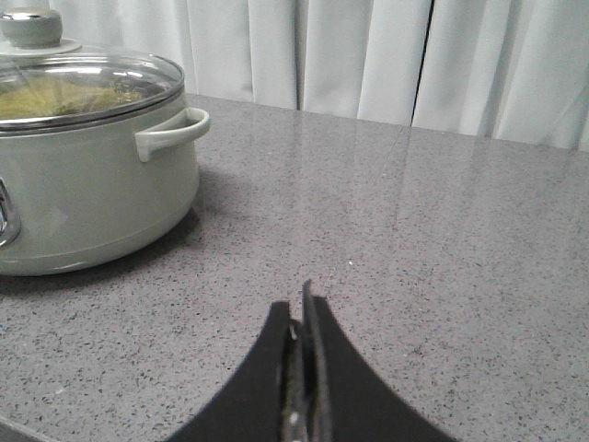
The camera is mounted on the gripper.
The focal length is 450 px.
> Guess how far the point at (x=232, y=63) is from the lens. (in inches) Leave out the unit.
31.8
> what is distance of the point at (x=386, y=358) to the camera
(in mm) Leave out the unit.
322
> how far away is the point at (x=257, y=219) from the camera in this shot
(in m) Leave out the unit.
0.478
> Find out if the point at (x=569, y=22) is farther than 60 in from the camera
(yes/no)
no
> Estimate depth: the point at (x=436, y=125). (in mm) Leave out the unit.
736
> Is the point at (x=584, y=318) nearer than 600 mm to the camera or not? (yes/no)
yes
